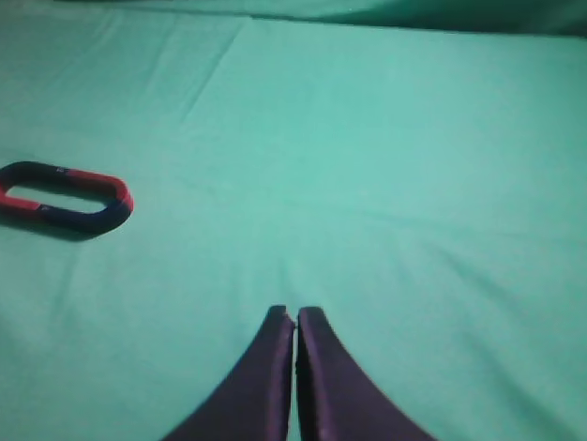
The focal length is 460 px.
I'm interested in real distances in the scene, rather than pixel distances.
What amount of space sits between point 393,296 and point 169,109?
36.9 centimetres

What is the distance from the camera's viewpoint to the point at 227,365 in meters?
0.354

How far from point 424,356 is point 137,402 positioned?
213 millimetres

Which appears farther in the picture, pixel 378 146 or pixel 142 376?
pixel 378 146

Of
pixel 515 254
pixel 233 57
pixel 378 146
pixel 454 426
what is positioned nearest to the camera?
pixel 454 426

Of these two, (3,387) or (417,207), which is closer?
(3,387)

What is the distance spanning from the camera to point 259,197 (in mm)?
466

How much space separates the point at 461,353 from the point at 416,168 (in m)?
0.202

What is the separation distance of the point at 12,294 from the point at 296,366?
1.286 ft

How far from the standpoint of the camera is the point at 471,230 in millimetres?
425

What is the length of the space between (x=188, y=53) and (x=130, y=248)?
1.144 ft

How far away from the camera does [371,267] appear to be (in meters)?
0.402

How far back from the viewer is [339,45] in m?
0.646

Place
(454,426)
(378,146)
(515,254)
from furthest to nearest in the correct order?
(378,146)
(515,254)
(454,426)

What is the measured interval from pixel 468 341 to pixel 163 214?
29.9cm

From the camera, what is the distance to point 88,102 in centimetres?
59.6

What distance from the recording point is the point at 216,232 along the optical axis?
0.440 m

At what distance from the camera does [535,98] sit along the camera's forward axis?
21.37 inches

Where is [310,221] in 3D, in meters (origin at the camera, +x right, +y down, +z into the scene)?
(0.017, 0.001, 0.440)

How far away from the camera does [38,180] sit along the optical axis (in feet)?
1.621

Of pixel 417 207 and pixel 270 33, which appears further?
pixel 270 33

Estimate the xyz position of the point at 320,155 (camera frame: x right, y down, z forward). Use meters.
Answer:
(0.029, -0.072, 0.502)

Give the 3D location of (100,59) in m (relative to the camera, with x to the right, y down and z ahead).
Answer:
(-0.279, -0.234, 0.665)
